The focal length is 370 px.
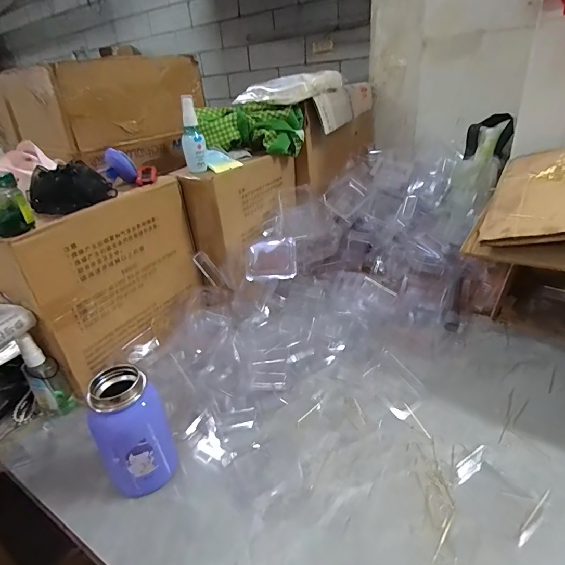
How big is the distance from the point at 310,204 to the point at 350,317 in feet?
0.840

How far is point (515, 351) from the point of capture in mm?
590

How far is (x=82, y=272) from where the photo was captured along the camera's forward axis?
52.1 centimetres

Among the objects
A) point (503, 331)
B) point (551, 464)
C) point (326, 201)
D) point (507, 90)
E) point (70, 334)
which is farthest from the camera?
point (507, 90)

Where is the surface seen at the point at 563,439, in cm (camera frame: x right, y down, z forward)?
(33.7, 18.8, 44.7)

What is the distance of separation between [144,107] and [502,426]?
34.01 inches

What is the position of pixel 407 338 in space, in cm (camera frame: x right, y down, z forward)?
(20.8, 9.4, 62.0)

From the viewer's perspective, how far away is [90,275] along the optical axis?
53.2cm

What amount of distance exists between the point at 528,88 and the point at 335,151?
0.398 meters

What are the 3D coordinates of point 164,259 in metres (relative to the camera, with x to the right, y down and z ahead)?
(-0.204, -0.040, 0.645)

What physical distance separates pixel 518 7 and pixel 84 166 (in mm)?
917

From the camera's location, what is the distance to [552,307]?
63.9 cm

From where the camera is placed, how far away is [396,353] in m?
0.599

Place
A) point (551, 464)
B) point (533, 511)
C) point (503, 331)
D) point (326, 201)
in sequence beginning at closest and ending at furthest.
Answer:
1. point (533, 511)
2. point (551, 464)
3. point (503, 331)
4. point (326, 201)

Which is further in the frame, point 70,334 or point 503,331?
point 503,331

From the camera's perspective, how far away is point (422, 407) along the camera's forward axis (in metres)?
0.505

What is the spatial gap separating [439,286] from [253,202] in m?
0.392

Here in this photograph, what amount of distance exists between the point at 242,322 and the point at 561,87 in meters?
0.754

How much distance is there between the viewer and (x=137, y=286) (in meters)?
0.606

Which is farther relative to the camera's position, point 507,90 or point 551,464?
point 507,90

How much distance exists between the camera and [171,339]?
0.605m

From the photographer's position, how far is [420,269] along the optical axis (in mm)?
731

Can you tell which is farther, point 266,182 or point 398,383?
point 266,182
